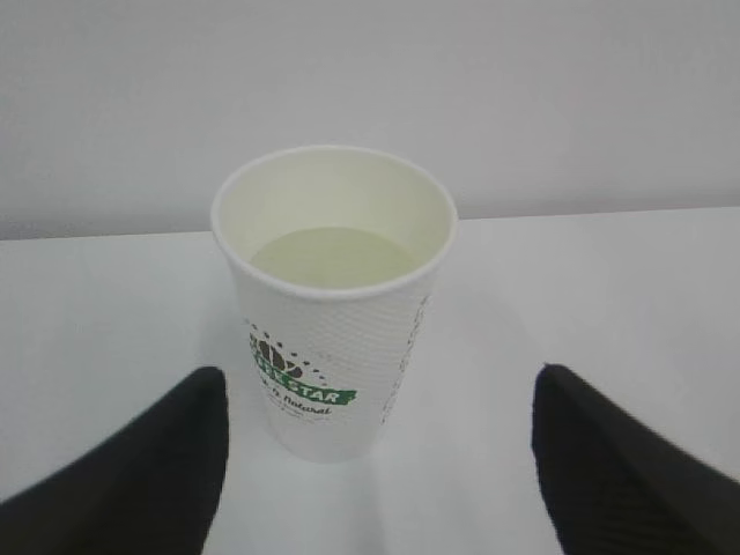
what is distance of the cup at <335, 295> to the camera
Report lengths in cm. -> 16.5 cm
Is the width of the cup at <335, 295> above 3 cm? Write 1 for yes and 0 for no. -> 1
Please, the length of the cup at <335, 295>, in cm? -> 11.5 cm
